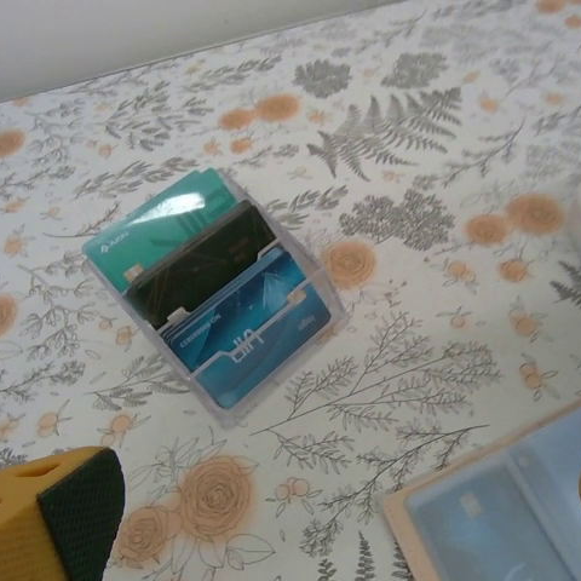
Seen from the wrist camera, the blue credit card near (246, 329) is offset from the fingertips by 5.9 centimeters to the left.
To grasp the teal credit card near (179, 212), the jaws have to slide left.
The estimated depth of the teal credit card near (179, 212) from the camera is 29.7 centimeters.
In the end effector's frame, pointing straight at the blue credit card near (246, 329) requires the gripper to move down.
